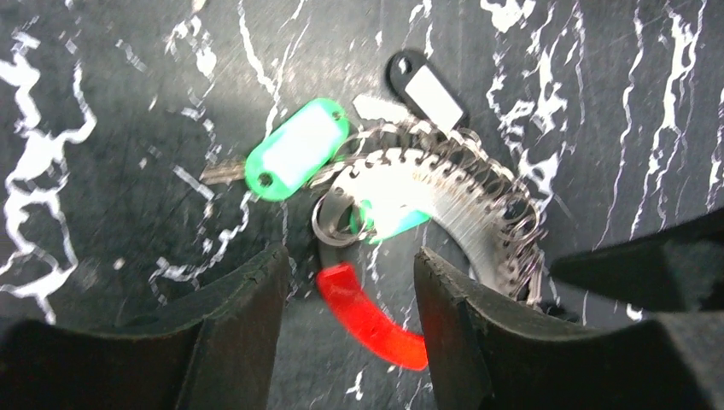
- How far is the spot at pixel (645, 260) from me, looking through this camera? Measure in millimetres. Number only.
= 172
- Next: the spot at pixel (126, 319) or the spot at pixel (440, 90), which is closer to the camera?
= spot at pixel (126, 319)
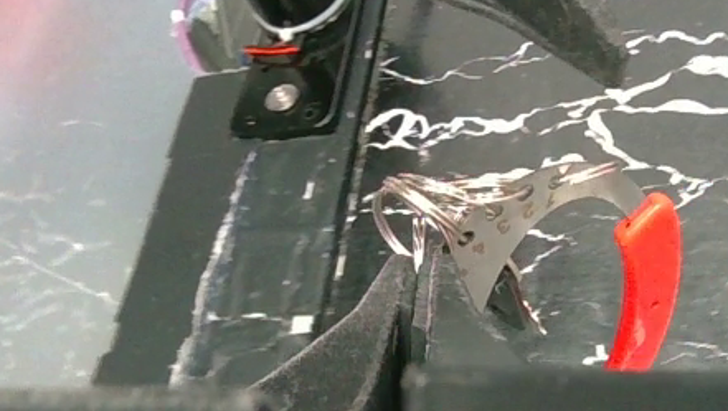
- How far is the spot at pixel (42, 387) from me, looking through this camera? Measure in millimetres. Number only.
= 403
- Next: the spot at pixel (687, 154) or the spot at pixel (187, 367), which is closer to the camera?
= spot at pixel (687, 154)
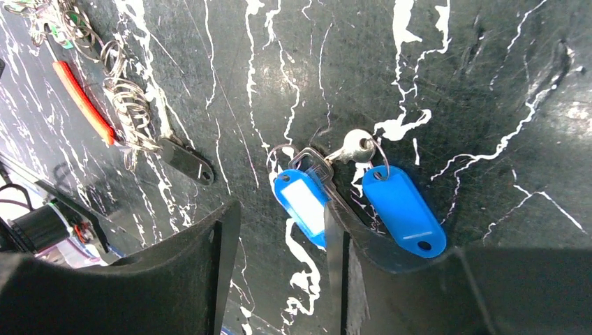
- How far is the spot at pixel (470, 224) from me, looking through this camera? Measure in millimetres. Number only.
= 119
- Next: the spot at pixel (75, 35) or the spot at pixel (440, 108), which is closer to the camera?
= spot at pixel (440, 108)
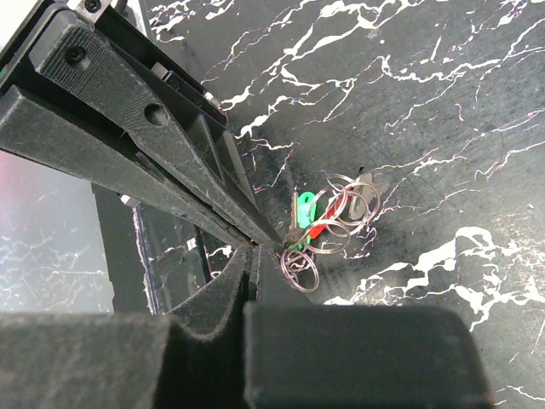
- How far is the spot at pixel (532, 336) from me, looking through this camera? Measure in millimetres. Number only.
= 214
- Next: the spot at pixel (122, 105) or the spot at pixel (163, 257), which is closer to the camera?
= spot at pixel (122, 105)
